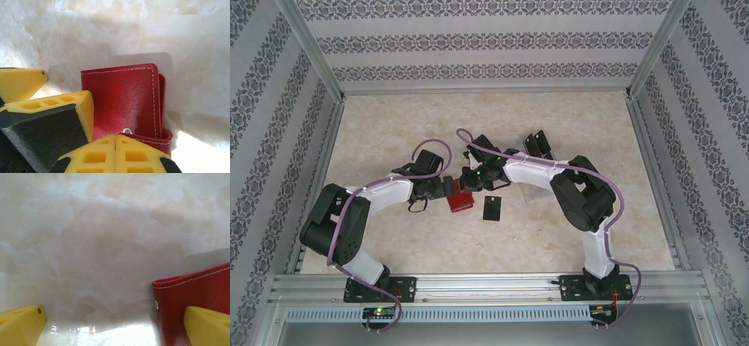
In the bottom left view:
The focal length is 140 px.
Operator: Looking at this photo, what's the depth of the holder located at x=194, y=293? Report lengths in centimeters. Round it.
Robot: 9 centimeters from the camera.
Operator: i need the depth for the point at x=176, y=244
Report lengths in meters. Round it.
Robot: Depth: 0.10 meters.
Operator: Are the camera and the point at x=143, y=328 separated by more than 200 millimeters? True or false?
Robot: False.
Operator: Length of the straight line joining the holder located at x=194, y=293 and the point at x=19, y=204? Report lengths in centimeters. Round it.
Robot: That's roughly 13 centimeters.
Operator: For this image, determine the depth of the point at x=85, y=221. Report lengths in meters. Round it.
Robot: Around 0.09 meters.
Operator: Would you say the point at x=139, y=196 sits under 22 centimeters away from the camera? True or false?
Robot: True.
